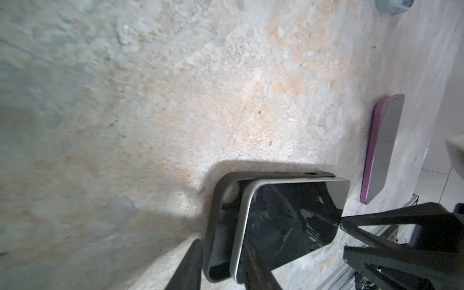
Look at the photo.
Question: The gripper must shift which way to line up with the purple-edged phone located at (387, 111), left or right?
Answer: Right.

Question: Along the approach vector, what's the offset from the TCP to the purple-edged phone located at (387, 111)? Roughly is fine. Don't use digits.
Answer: Six inches.

